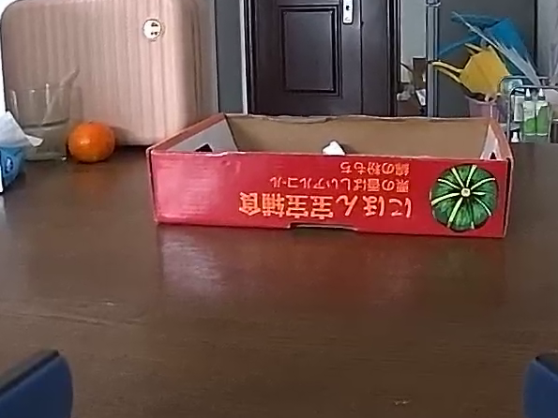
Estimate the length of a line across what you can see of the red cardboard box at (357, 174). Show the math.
Actual span ≈ 31.9 cm
Opposite edges: (151, 170), (509, 178)
Span in pixels = √((509 − 151)² + (178 − 170)²) = 358 px
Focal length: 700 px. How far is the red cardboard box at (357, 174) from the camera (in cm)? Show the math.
Distance from the camera = focal length × actual span / span in pixels = 700 × 31.9 / 358 = 62.4 cm
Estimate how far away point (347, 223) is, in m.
0.610
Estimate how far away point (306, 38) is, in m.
5.213
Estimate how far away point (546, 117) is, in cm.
224.3
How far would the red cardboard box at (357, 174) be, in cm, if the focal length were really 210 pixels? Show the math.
Distance from the camera = focal length × actual span / span in pixels = 210 × 31.9 / 358 = 18.7 cm
